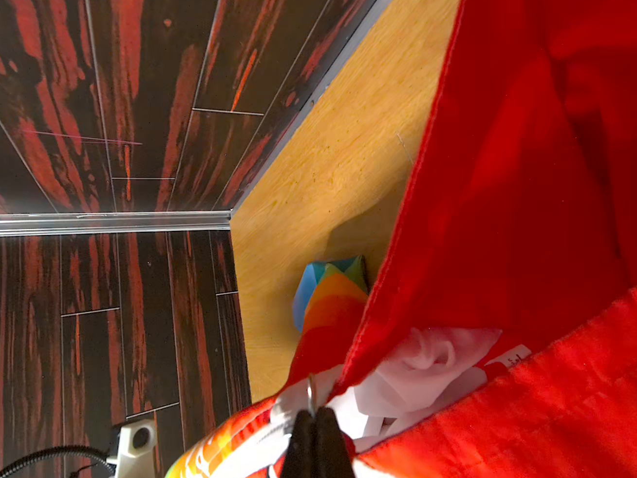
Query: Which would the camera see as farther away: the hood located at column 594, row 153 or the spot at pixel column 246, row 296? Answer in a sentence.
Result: The spot at pixel column 246, row 296 is the farther one.
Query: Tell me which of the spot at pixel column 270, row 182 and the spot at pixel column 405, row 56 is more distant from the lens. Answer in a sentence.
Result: The spot at pixel column 270, row 182 is further.
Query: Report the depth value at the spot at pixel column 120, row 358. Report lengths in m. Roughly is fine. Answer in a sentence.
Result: The depth is 0.74 meters.
